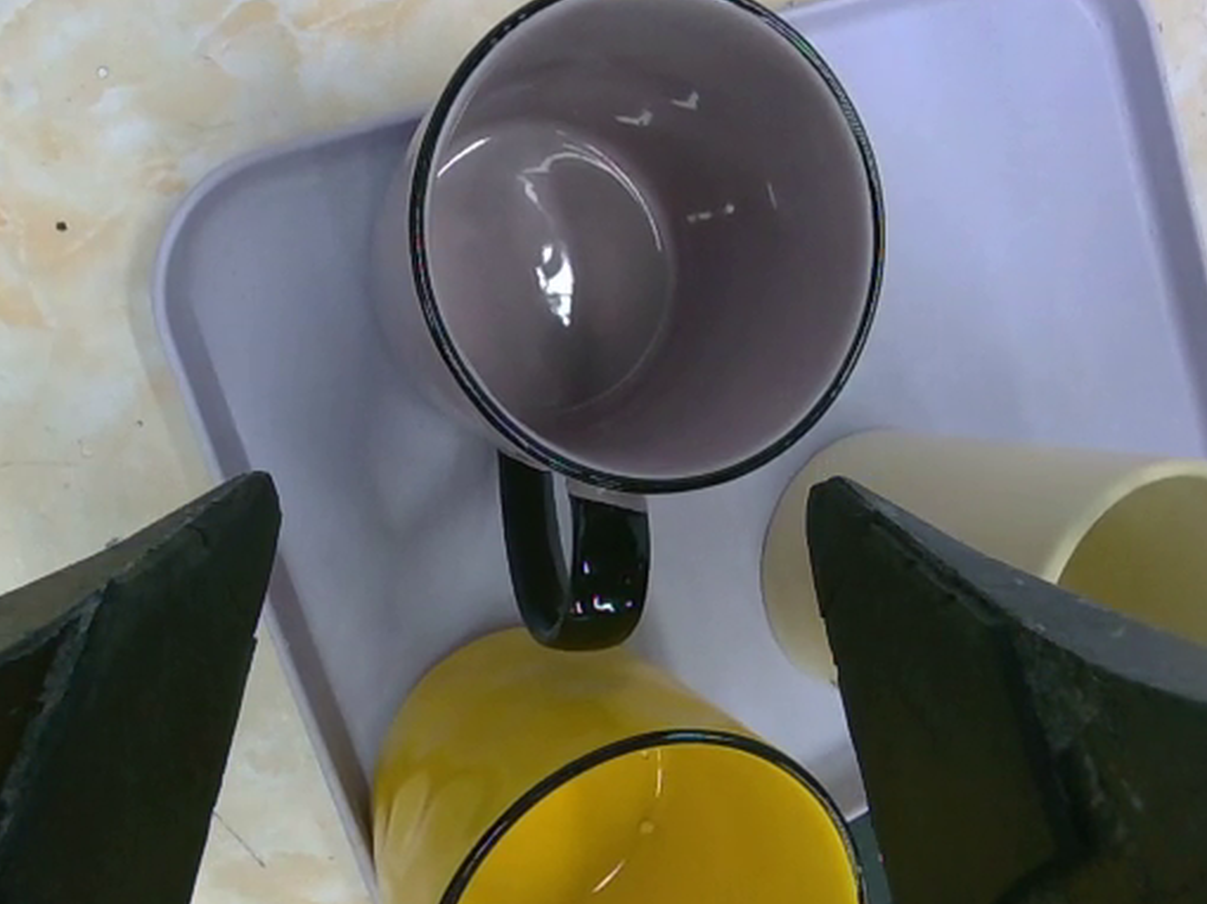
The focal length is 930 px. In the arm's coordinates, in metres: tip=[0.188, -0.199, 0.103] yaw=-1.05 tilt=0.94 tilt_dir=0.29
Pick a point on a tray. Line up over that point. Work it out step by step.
Tray: pixel (1049, 304)
Going straight down, the gripper lands at: (443, 469)
Gap right in the picture ≈ 0.194 m
Gap up in the picture ≈ 0.048 m
Picture right, in the arm's axes = (cos(yaw), sin(yaw)) = (cos(-1.05), sin(-1.05)) = (0.498, -0.867)
Picture up, in the arm's axes = (-sin(yaw), cos(yaw)) = (0.867, 0.498)
Move = gap right × picture right + gap up × picture up = 0.194 × (0.498, -0.867) + 0.048 × (0.867, 0.498) = (0.138, -0.144) m
Goal = tip + move = (0.188, -0.199) + (0.138, -0.144) = (0.326, -0.343) m
Length of the move = √(0.138² + (-0.144)²) = 0.199 m
Lined up already (within 0.02 m)? 0.199 ≥ 0.02, so no
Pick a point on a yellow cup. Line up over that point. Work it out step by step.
Yellow cup: pixel (533, 855)
Going straight down, the gripper lands at: (443, 469)
Gap right in the picture ≈ 0.021 m
Gap up in the picture ≈ -0.098 m
Picture right, in the arm's axes = (cos(yaw), sin(yaw)) = (cos(-1.05), sin(-1.05)) = (0.498, -0.867)
Picture up, in the arm's axes = (-sin(yaw), cos(yaw)) = (0.867, 0.498)
Move = gap right × picture right + gap up × picture up = 0.021 × (0.498, -0.867) + (-0.098) × (0.867, 0.498) = (-0.075, -0.067) m
Goal = tip + move = (0.188, -0.199) + (-0.075, -0.067) = (0.113, -0.266) m
Length of the move = √((-0.075)² + (-0.067)²) = 0.101 m
Lined up already (within 0.02 m)? 0.101 ≥ 0.02, so no
